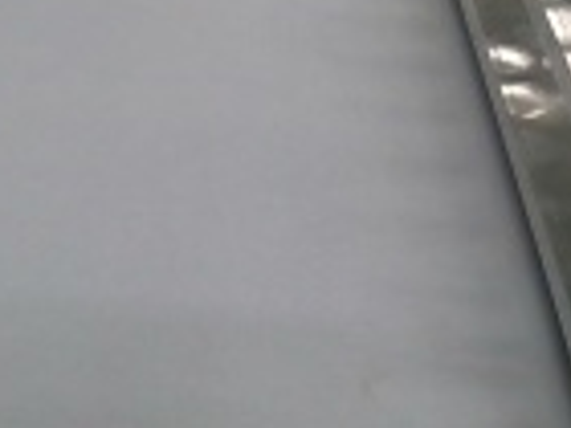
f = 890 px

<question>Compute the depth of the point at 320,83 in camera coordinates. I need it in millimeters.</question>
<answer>278 mm</answer>
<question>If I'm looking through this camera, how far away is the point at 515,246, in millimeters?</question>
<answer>241 mm</answer>
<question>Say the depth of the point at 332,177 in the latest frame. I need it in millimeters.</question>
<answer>248 mm</answer>
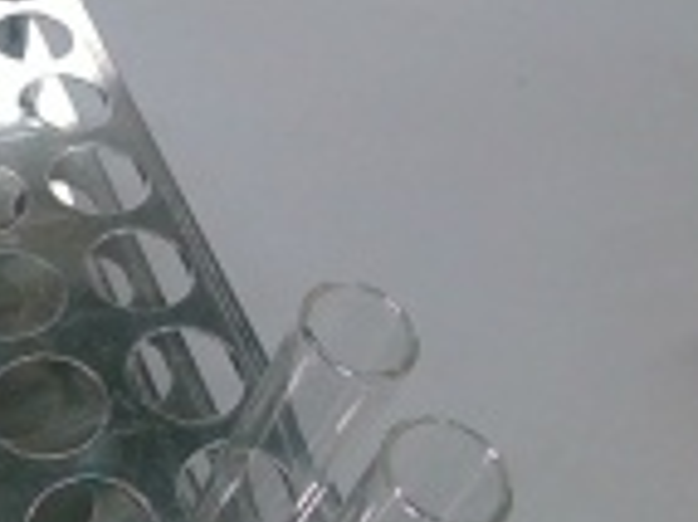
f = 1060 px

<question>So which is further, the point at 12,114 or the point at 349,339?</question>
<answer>the point at 12,114</answer>
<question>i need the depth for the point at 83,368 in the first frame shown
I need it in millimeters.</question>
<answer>187 mm</answer>
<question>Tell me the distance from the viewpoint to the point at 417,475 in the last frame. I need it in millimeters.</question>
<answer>123 mm</answer>
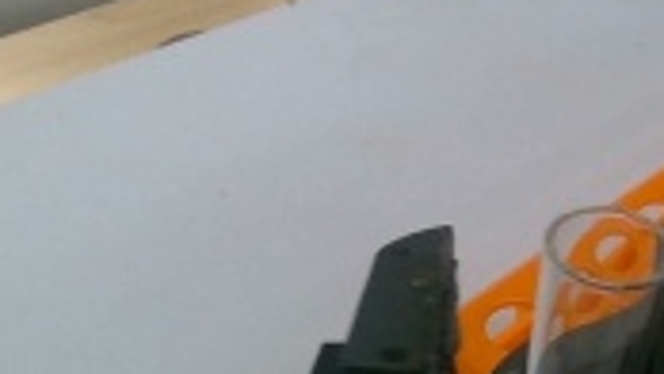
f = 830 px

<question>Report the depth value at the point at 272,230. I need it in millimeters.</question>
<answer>329 mm</answer>
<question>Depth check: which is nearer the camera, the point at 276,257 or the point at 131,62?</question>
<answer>the point at 276,257</answer>
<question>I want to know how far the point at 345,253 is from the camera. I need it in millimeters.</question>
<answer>316 mm</answer>
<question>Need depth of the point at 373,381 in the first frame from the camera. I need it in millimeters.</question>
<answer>200 mm</answer>
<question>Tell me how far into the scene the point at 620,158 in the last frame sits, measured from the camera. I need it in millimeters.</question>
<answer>352 mm</answer>
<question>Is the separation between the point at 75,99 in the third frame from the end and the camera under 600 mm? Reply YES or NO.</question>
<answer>YES</answer>
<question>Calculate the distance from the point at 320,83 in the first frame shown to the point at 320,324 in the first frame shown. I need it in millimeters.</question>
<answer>96 mm</answer>
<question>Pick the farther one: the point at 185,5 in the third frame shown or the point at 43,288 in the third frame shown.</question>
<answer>the point at 185,5 in the third frame shown</answer>
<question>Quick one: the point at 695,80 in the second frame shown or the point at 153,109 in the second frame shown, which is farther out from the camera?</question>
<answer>the point at 695,80 in the second frame shown</answer>
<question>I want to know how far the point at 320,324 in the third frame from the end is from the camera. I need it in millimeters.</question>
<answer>209 mm</answer>
